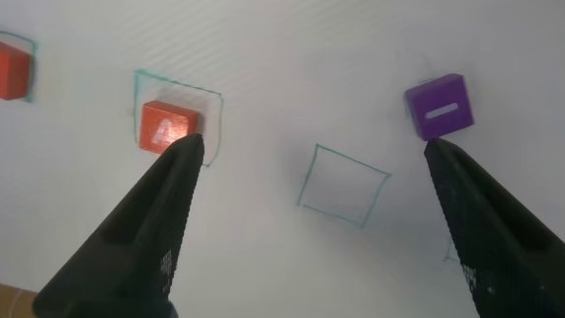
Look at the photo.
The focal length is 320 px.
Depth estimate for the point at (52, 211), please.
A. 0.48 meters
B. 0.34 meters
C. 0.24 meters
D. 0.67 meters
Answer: C. 0.24 meters
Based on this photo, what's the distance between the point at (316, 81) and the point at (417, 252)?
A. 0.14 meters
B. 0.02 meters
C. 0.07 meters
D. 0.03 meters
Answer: A. 0.14 meters
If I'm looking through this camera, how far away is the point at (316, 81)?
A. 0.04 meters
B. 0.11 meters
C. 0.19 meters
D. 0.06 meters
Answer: C. 0.19 meters
